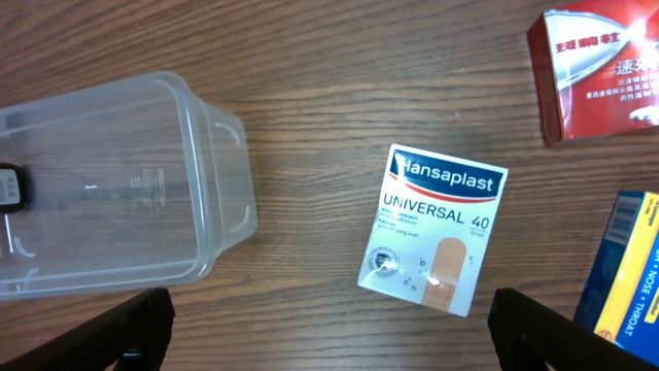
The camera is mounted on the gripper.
Which way, up or down in the wrist camera picture, should the jaws move so they point straight at the red box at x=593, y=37?
up
Robot self-check: advance 40 centimeters in gripper direction; still short of the red box?
No.
How far left or right of the fingertips is the red box, in centimeters? Just the number. Count right as positive.
16.9
